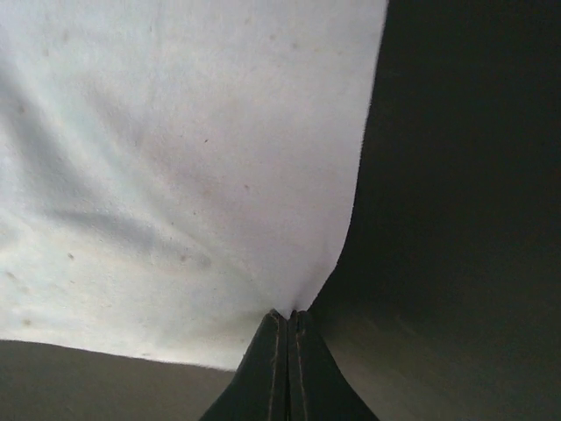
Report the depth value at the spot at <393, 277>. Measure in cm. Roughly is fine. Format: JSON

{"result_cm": 11}

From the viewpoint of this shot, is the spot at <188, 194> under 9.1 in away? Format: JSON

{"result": true}

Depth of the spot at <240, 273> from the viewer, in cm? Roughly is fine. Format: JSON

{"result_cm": 11}

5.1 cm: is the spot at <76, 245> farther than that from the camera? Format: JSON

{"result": true}

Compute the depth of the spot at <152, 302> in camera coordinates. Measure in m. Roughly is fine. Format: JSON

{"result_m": 0.11}

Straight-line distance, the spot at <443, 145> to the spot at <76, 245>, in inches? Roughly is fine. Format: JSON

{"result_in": 5}

